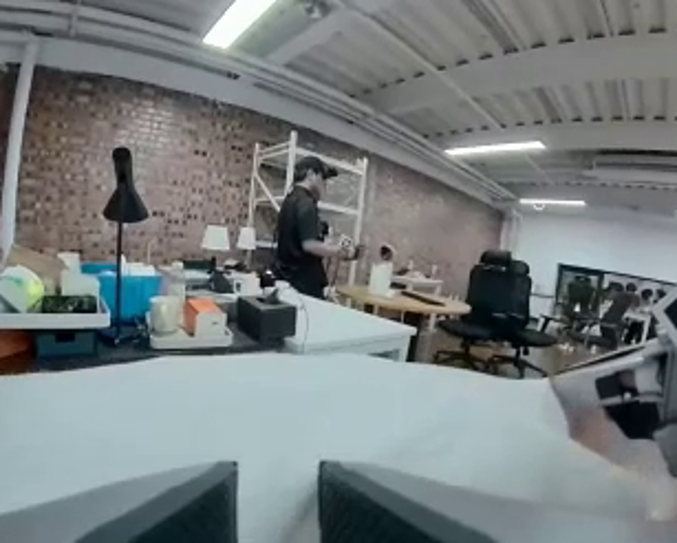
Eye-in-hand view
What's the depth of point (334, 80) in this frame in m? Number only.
3.66
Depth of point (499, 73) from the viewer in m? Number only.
2.89
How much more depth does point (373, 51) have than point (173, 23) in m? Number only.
0.64
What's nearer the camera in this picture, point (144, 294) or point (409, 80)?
point (144, 294)
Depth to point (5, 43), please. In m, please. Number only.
1.54
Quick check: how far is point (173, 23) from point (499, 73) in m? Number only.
2.98
